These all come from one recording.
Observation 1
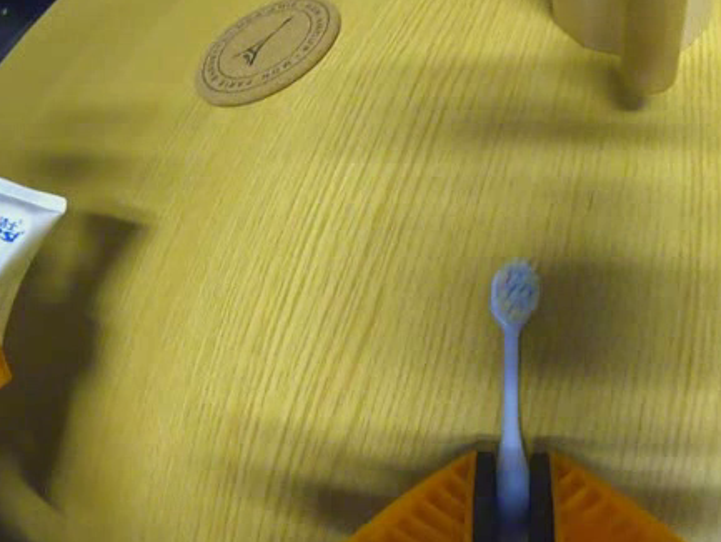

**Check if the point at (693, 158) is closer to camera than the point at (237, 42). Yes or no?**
yes

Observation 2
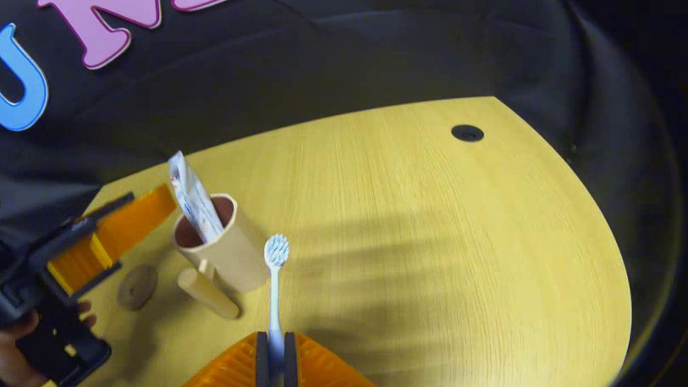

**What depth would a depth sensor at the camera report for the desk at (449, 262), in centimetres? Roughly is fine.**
Estimated at 27 cm.

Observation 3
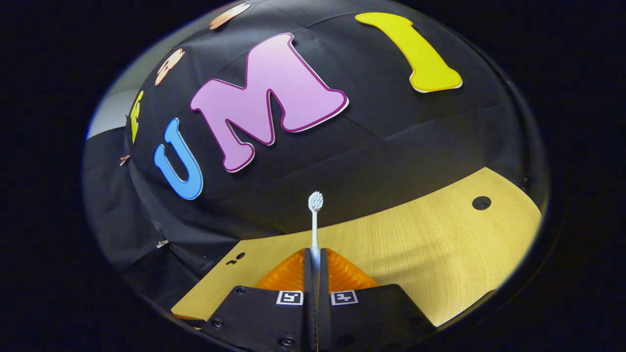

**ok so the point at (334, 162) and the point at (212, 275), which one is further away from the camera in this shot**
The point at (212, 275).

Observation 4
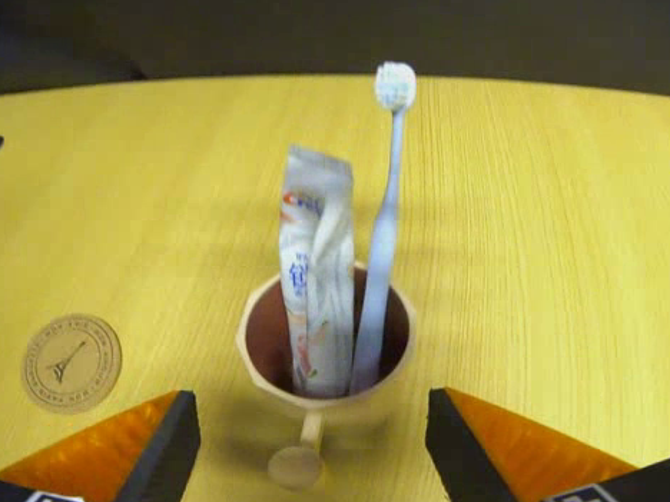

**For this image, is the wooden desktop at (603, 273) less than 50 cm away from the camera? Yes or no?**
yes

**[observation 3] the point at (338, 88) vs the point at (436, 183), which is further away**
Probably the point at (436, 183).

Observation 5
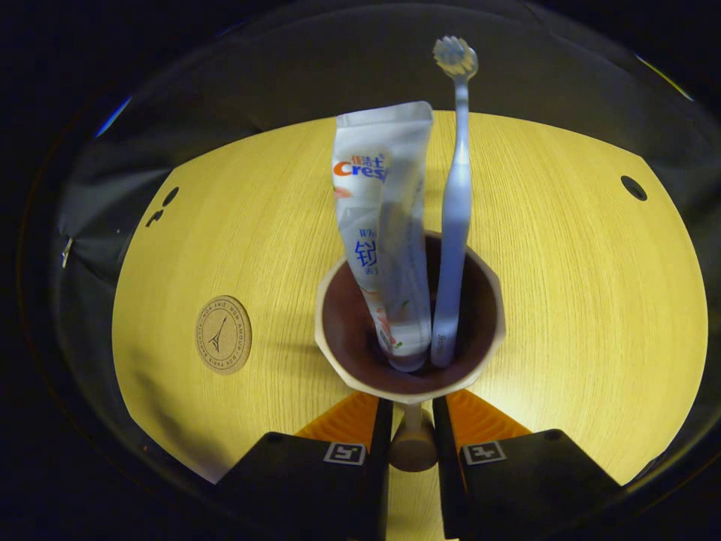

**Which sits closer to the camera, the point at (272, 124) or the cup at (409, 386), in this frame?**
It's the cup at (409, 386).

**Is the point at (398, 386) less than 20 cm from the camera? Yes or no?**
yes

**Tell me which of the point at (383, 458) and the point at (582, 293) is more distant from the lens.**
The point at (582, 293) lies farther out.

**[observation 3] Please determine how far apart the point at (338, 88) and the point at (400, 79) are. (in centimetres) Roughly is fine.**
Around 14 cm, point to point.

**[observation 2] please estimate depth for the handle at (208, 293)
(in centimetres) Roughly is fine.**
Its depth is about 20 cm.

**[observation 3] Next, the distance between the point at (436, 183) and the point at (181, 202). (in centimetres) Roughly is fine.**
Approximately 101 cm.

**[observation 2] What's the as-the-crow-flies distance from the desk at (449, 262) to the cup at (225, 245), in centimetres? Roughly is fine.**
That's roughly 23 cm.

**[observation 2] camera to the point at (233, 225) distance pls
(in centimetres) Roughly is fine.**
Roughly 23 cm.

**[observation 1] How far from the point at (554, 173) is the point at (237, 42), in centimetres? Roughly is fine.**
The distance is about 22 cm.

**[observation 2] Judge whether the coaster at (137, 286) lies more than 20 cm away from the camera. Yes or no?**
yes

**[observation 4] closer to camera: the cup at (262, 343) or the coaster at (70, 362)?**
Going with the cup.

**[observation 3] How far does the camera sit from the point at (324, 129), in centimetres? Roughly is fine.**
31 cm or so.

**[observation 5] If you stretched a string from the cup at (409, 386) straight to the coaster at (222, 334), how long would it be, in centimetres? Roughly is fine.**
Around 22 cm.

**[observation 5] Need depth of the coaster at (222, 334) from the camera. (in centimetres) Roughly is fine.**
About 23 cm.

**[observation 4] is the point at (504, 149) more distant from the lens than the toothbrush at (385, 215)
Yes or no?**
yes

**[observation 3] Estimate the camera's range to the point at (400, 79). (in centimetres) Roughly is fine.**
That's 23 cm.

